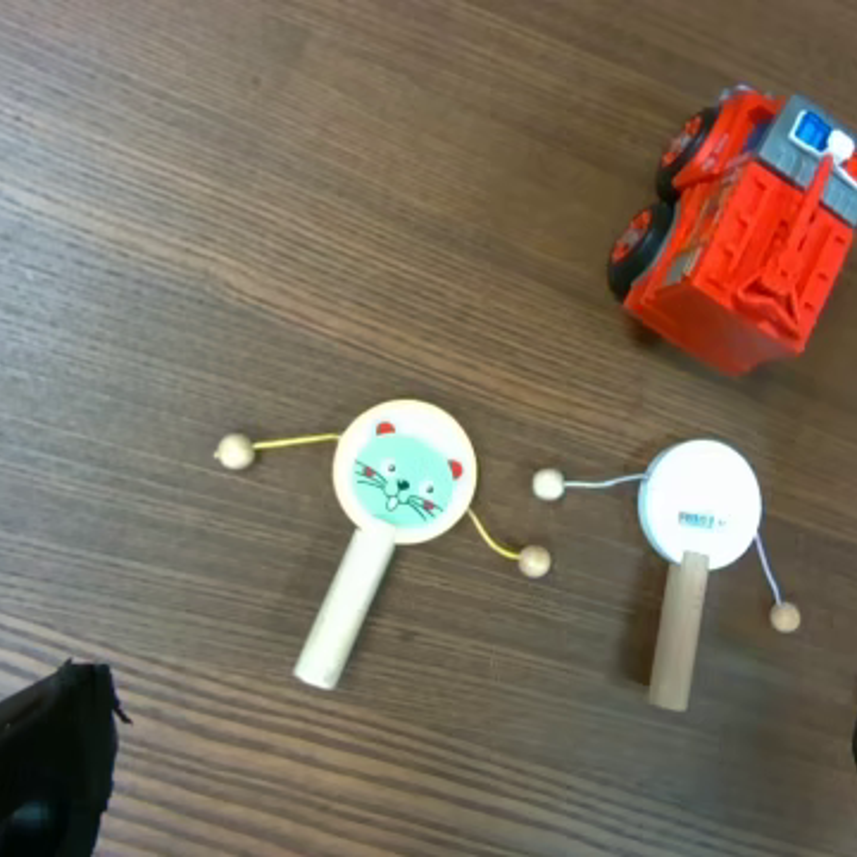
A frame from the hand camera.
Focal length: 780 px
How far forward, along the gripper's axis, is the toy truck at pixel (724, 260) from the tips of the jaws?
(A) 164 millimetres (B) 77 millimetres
A

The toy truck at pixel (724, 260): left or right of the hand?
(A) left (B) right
B

